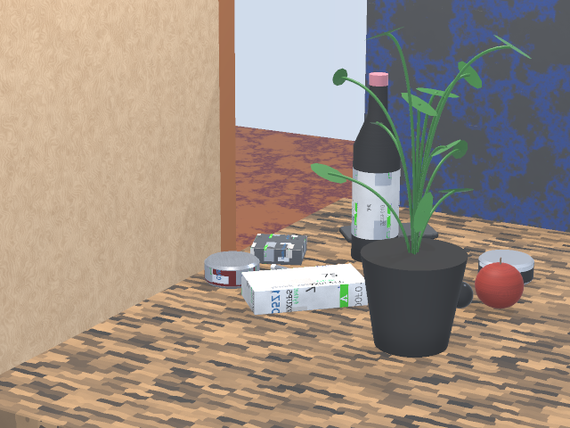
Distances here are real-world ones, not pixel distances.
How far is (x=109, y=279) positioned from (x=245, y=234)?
3089 millimetres

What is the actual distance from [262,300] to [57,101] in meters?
0.530

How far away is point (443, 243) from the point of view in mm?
1702

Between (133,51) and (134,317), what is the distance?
61.7 cm

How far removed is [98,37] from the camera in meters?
2.127

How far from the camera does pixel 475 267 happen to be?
200.1 cm

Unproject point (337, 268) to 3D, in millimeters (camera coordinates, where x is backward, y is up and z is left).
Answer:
(-1881, -82, -78)

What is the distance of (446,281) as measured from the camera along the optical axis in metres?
1.613

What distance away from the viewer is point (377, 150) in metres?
1.966

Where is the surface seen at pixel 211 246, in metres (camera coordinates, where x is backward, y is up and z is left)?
(-2.547, -0.066, 0.149)

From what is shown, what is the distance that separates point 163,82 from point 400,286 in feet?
2.840

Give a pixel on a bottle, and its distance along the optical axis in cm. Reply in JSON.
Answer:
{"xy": [375, 173], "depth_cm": 197.6}

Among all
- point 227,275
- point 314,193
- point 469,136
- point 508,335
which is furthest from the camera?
point 314,193

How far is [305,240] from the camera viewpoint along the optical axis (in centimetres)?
206.4

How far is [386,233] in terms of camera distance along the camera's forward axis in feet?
6.587

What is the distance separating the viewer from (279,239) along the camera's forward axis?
80.85 inches

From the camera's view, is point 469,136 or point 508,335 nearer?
point 508,335

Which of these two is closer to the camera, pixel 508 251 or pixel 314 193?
pixel 508 251
